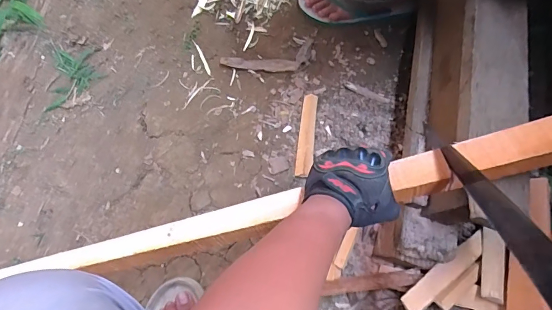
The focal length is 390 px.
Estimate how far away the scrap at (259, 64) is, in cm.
85.1
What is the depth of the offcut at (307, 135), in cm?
79.8
